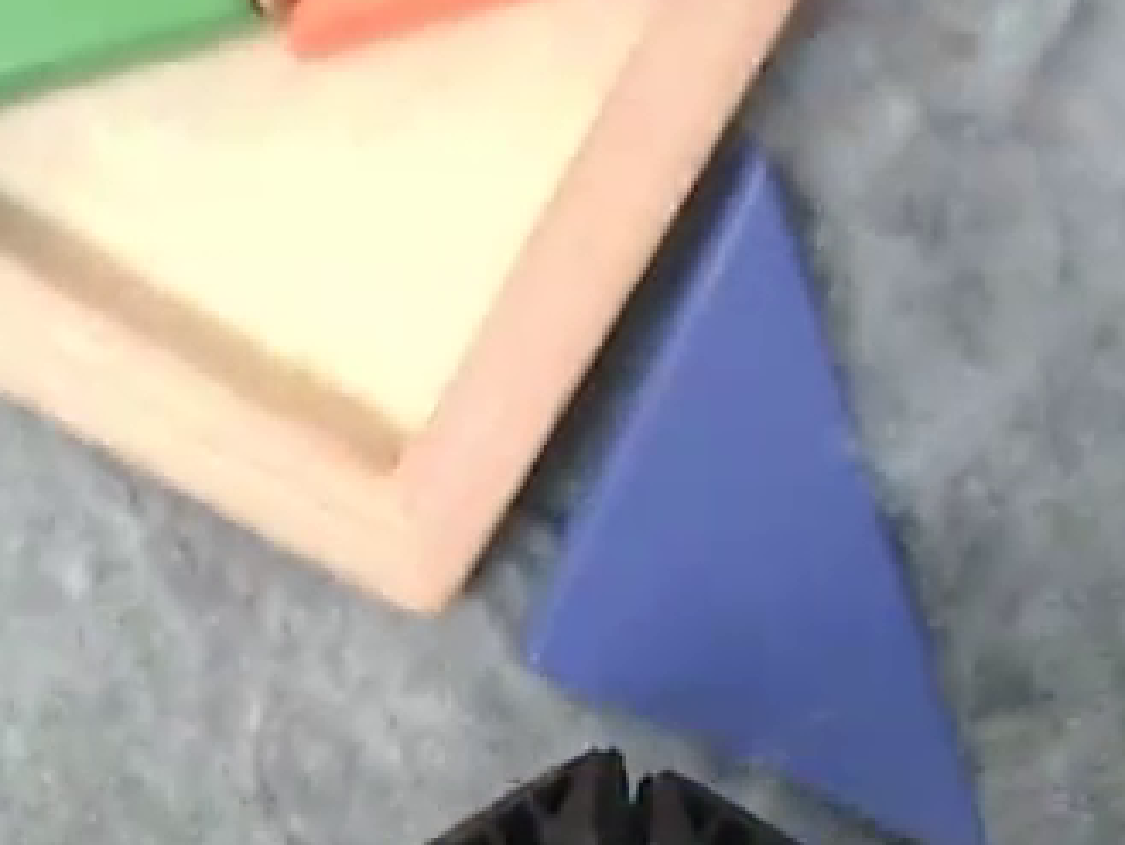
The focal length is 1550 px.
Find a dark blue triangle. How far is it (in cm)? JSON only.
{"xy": [743, 549], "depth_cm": 13.9}
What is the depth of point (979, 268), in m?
0.140
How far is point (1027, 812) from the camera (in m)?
0.150
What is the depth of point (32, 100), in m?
0.131
